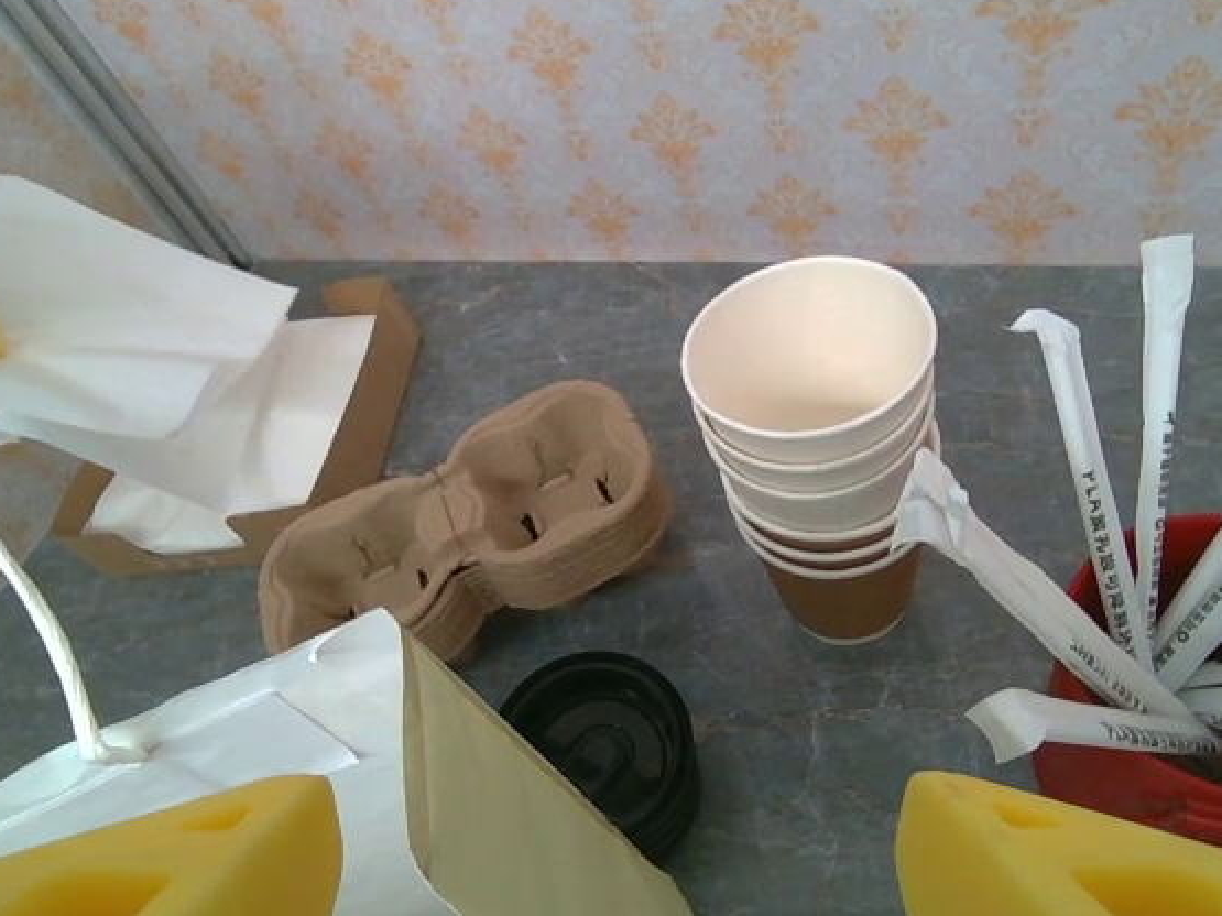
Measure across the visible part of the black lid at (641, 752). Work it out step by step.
True size ≈ 9.0 cm
Endpoints: (549, 664), (697, 806)
Size in the image = √((697 − 549)² + (806 − 664)²) = 205 px
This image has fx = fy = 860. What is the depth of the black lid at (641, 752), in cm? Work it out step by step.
Depth = focal length × true size ÷ size in the image = 860 × 9.0 ÷ 205 = 37.8 cm
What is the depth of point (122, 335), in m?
0.507
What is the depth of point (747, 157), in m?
0.558
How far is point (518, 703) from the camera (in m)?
0.389
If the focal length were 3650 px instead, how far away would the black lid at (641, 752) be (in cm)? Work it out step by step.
Depth = focal length × true size ÷ size in the image = 3650 × 9.0 ÷ 205 = 160.2 cm
